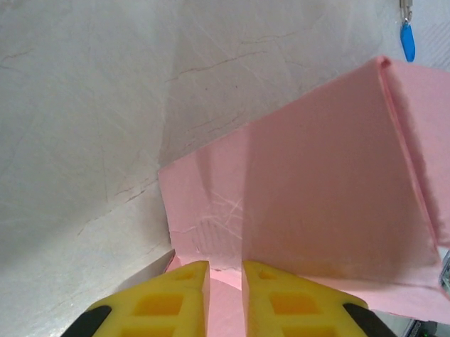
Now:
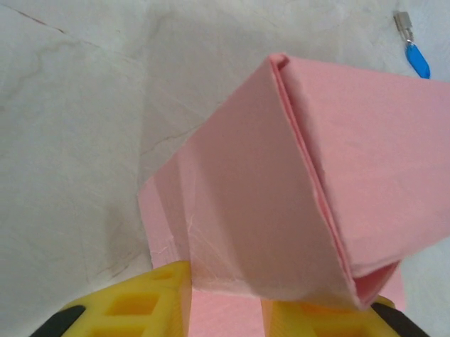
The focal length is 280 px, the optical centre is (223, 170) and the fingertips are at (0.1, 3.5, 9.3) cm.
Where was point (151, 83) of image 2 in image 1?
[181, 6]
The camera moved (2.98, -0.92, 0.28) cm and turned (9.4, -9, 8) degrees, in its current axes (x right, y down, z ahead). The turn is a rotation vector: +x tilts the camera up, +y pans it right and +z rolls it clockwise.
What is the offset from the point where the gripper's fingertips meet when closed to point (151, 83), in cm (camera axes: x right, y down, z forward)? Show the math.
In image 1: (181, 6)
Lens distortion: small
With the camera's turn undone = (181, 6) rotated by (-9.4, 9, -8) degrees = (209, 68)
Shift in x = 209 - 151 = 58 px
Pixels from centre = 209 - 223 = -14 px
Depth = (focal length × move right - pixels from centre × move ahead) / shift = (280 × 2.98 - (-14) × 0.28) / 58 = (834.4 - (-3.92)) / 58 = 838.32 / 58 = 14.5 cm
Right of the camera = (x - centre x) × depth / focal length = (151 - 223) × 14.5 / 280 = -3.7 cm
Down from the camera = (y - centre y) × depth / focal length = (83 - 170) × 14.5 / 280 = -4.5 cm
From the fingertips = (right, down, depth) - fingertips = (-3.7, -4.5, 14.5) - (0.1, 3.5, 9.3) = (-3.8, -8.0, 5.2) cm
Between the fingers? no
